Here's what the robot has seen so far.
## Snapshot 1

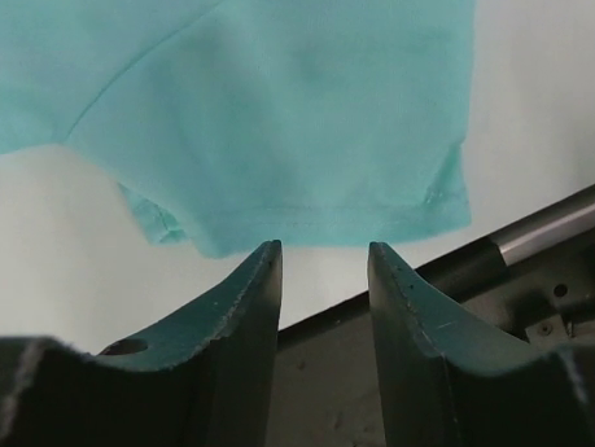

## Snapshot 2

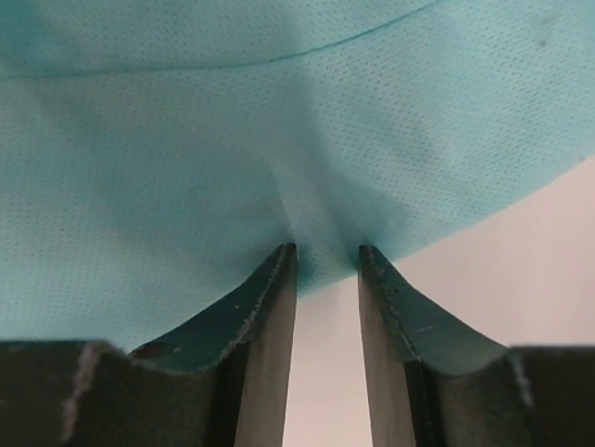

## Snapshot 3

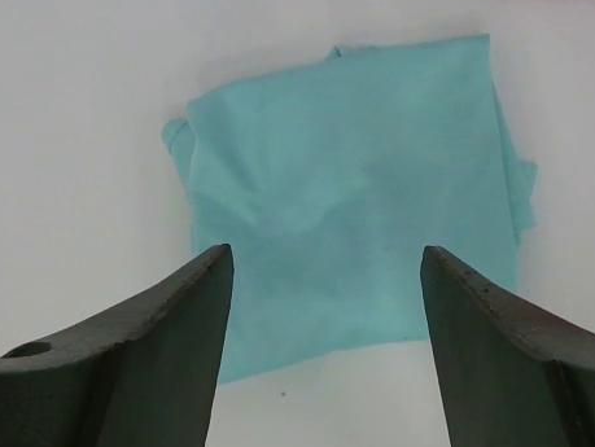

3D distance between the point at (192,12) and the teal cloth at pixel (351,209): 21 centimetres.
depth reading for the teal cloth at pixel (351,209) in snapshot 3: 34 centimetres.
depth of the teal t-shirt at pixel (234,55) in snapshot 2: 14 centimetres.
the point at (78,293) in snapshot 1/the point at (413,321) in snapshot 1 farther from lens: The point at (78,293) in snapshot 1.
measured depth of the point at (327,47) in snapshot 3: 37 centimetres.
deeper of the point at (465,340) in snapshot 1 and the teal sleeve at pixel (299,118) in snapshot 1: The teal sleeve at pixel (299,118) in snapshot 1.
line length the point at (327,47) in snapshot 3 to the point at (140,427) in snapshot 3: 34 centimetres.
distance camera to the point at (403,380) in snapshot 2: 6 centimetres.
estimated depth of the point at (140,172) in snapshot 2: 15 centimetres.
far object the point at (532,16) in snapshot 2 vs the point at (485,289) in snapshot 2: The point at (485,289) in snapshot 2.
